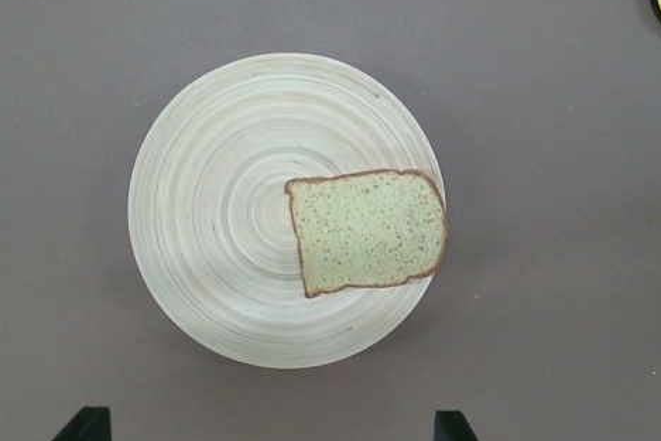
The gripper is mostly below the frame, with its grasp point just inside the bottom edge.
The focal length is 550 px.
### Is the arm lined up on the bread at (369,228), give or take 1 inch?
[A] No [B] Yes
A

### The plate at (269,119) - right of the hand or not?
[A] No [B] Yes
A

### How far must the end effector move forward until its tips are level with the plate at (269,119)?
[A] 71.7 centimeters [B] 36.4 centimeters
B

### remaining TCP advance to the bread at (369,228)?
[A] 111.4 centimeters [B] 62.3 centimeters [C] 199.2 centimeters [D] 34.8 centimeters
D

